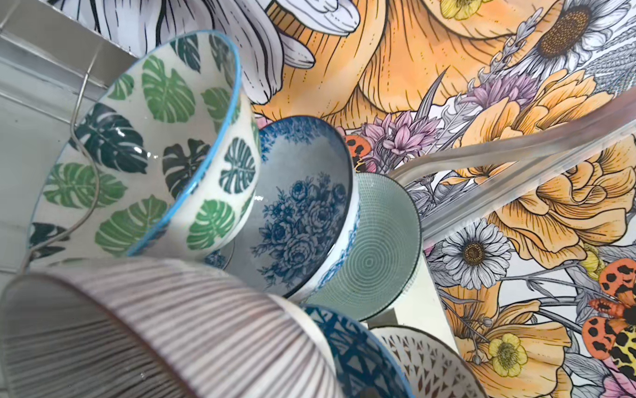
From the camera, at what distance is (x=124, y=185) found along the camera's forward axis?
0.188 metres

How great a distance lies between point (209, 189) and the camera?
0.117 m

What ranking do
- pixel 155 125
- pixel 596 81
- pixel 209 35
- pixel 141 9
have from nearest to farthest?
pixel 209 35
pixel 155 125
pixel 141 9
pixel 596 81

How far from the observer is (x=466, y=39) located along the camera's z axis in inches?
12.51

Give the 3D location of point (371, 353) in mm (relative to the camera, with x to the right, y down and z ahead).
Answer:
(22, 59, 123)

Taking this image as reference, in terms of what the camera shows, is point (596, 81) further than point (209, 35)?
Yes

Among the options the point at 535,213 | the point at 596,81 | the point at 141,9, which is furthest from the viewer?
the point at 535,213

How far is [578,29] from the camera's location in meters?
0.335

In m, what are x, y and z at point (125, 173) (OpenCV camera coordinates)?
(-0.108, -0.013, 0.190)

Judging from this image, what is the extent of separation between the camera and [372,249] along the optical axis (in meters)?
0.230

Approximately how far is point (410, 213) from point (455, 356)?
3.56 inches

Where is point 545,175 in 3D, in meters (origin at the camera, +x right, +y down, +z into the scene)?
(0.381, -0.036, 0.500)

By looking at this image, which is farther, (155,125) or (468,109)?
(468,109)

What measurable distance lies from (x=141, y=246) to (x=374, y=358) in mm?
93

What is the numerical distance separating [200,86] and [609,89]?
1.756 feet

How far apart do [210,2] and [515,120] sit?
40.3cm

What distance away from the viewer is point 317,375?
2.61 inches

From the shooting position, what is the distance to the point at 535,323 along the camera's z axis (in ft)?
1.506

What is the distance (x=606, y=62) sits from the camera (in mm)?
382

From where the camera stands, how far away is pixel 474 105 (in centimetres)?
39.3

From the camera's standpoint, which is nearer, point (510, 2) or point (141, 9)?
point (141, 9)

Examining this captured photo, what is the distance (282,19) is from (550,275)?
506 mm

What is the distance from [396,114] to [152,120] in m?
0.272
